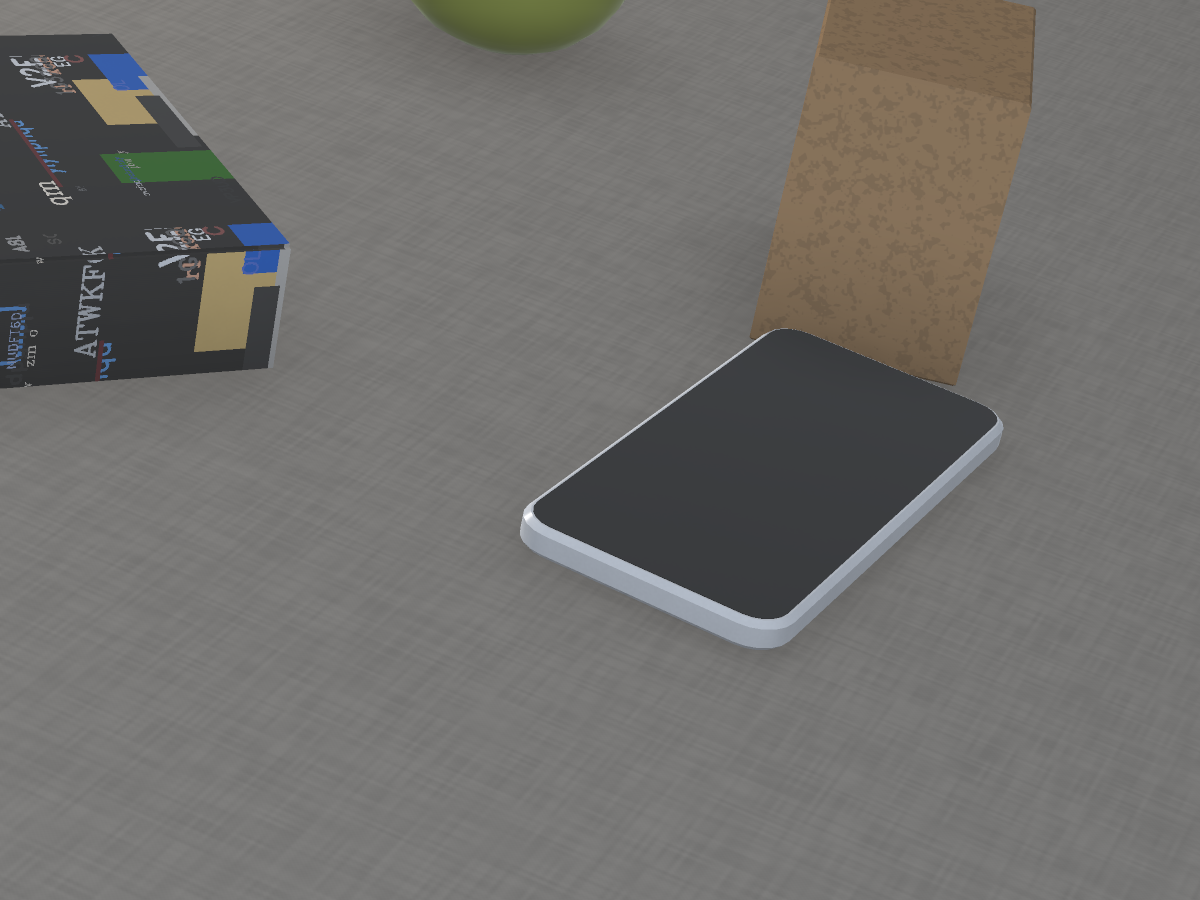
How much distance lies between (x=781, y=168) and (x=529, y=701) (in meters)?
0.322

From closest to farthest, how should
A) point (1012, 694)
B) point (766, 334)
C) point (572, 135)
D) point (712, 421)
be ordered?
point (1012, 694), point (712, 421), point (766, 334), point (572, 135)

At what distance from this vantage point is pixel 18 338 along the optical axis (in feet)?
2.362

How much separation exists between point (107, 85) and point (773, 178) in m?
0.218

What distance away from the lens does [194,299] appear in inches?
29.04

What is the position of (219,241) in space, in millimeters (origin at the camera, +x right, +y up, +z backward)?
(-92, 51, -737)

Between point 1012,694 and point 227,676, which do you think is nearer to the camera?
point 227,676

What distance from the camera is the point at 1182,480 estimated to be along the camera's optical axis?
0.798 meters

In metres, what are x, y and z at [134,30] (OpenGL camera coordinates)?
(-0.143, 0.129, -0.932)

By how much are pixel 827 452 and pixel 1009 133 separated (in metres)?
0.100

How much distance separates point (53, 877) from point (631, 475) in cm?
20.7

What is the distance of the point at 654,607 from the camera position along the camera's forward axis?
0.692 meters

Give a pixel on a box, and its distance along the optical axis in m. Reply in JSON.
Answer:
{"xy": [900, 178], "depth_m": 0.795}

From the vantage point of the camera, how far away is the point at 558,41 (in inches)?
37.46

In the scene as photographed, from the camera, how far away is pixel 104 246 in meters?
0.724

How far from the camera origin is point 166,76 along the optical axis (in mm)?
905

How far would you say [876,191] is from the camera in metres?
0.798

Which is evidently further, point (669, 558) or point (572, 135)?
point (572, 135)
